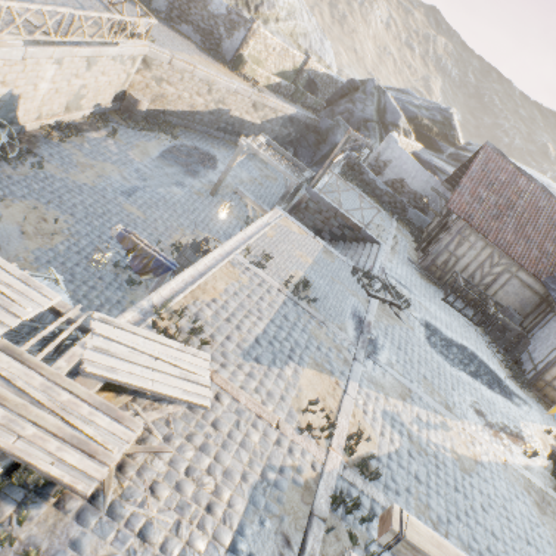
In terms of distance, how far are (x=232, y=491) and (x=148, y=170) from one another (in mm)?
16418

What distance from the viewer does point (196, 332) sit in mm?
9082

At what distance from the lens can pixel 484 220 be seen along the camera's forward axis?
1941 centimetres

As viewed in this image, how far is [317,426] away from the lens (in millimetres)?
8878

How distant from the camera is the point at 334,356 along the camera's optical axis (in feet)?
36.3

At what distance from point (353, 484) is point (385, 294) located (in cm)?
848

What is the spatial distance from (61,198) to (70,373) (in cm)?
1042

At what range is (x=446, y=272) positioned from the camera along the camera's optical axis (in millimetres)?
20391

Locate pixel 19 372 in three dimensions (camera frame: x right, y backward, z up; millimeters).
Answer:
(-3091, -6336, -1142)

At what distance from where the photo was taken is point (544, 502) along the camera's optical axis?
445 inches

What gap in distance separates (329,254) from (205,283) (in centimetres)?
642

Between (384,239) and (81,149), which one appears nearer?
(81,149)

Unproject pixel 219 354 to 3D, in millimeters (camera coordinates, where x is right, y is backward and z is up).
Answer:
(-1010, -8946, -1392)

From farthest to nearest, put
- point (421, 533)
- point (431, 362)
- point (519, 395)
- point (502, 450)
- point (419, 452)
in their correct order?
point (519, 395)
point (431, 362)
point (502, 450)
point (419, 452)
point (421, 533)

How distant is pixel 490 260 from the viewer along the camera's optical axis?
19646 mm

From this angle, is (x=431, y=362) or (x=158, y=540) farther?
(x=431, y=362)

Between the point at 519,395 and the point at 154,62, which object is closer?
the point at 519,395

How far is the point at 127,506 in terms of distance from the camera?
5.99 m

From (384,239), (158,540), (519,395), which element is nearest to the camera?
(158,540)

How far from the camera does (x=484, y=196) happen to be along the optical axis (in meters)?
19.8

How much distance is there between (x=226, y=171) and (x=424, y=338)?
11858mm

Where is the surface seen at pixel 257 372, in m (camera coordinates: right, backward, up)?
(-0.32, -9.14, -1.77)

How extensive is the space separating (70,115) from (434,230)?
16.3 metres
